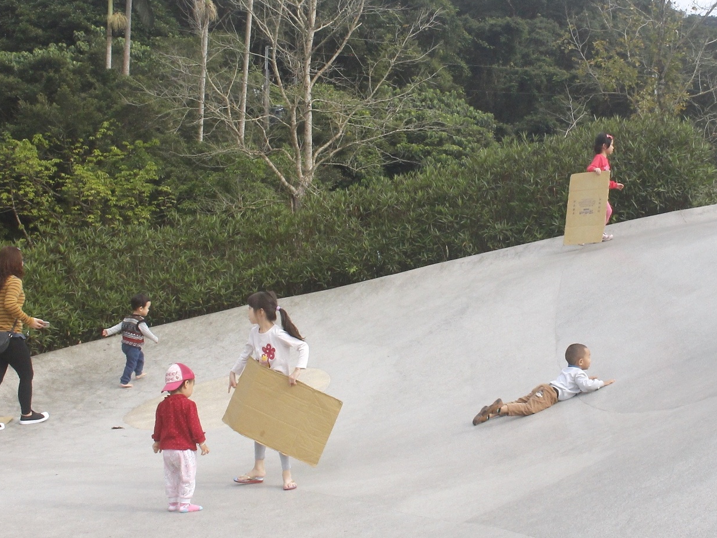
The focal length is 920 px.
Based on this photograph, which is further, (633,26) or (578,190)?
(633,26)

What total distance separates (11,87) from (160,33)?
1345 centimetres

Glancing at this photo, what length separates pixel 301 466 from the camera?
24.9 ft

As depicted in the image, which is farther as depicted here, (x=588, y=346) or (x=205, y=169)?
(x=205, y=169)

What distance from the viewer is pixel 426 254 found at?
12.9 metres

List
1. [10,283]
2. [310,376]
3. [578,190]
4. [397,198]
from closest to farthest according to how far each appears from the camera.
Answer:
[310,376], [10,283], [578,190], [397,198]

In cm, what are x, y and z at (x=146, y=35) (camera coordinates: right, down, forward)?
(-1029, -1155, 4682)

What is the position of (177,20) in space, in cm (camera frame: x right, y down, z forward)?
(-895, -1255, 4749)

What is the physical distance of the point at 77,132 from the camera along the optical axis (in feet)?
92.5

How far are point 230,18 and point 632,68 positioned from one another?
28036 millimetres

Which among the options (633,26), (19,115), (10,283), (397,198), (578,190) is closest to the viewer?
(10,283)

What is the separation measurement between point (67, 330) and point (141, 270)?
1.17 meters

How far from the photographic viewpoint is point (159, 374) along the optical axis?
11.1m

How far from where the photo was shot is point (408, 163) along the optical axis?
36936 millimetres

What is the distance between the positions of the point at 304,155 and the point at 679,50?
10072 millimetres

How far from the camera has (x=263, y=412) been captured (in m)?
6.70

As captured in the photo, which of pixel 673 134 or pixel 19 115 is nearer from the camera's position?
pixel 673 134

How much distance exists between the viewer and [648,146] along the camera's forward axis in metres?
12.9

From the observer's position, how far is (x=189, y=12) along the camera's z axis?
1774 inches

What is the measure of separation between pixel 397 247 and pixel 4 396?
5.01 metres

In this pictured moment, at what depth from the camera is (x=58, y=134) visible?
1099 inches

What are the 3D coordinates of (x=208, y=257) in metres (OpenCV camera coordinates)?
(-1.96, -0.18, 12.84)

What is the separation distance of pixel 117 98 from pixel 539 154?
73.4ft
